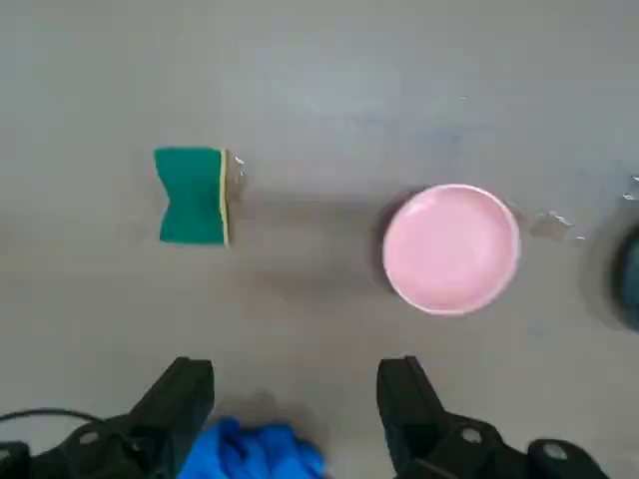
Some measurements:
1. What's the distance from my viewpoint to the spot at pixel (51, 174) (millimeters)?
420 mm
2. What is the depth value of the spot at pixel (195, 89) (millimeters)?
398 mm
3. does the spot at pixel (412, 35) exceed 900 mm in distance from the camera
no
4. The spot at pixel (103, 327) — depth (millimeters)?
465 mm
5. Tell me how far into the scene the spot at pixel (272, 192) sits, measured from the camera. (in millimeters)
424 mm
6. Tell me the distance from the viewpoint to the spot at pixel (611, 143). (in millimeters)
410 mm
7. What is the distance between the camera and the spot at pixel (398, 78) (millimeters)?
395 mm
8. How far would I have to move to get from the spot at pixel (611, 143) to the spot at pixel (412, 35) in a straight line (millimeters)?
243 mm
